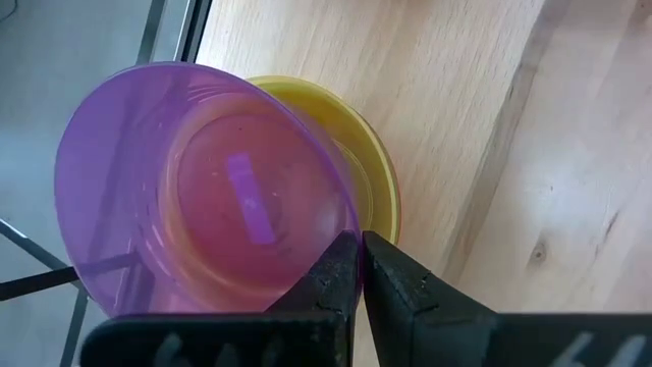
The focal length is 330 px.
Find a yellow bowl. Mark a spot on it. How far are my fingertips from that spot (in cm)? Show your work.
Where the fingertips would meet: pixel (359, 244), depth ≈ 11.0 cm
Yellow bowl: pixel (379, 167), depth ≈ 14.6 cm
Forward = object depth − fingertip depth = 14.6 − 11.0 = 3.6 cm
Right of the fingertips ≈ 1.2 cm
Down from the fingertips ≈ -2.7 cm
Straight-line distance = √(forward² + right² + down²) = √(3.6² + 1.2² + (-2.7)²) = 4.7 cm
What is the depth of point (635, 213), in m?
0.184
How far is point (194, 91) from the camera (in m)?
0.123
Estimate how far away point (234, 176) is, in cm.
13.4
